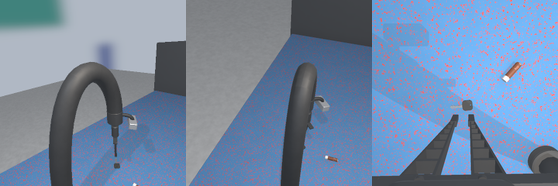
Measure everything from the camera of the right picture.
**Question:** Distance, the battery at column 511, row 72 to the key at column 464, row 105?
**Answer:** Estimated: 135 mm.

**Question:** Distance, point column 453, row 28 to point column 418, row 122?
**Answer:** Estimated: 246 mm.

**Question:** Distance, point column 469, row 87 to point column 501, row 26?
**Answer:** Estimated: 155 mm.

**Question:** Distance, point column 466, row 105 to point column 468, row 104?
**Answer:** Estimated: 5 mm.

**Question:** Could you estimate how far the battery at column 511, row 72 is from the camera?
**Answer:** Looks like 191 mm.

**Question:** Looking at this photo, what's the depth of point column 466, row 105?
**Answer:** Depth: 218 mm.

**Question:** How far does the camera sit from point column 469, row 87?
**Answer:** It's about 215 mm away.

